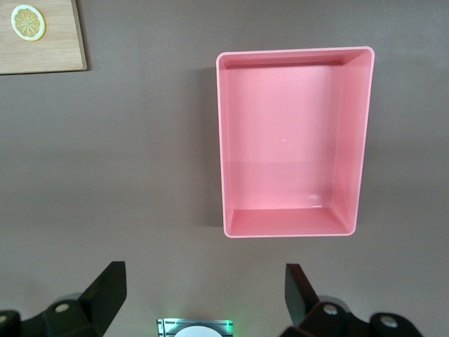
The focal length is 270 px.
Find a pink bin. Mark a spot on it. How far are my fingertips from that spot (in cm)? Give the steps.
Where the fingertips would meet: at (208, 268), depth ≈ 16.4 cm
Pink bin: at (293, 105), depth ≈ 52.8 cm
Ahead = object depth − fingertip depth = 52.8 − 16.4 = 36.4 cm
Right of the fingertips ≈ 14.2 cm
Down from the fingertips ≈ -18.4 cm
Distance = √(ahead² + right² + down²) = √(36.4² + 14.2² + (-18.4)²) = 43.2 cm
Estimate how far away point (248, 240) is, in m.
0.619
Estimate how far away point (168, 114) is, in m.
0.544
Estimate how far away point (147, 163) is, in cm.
57.6
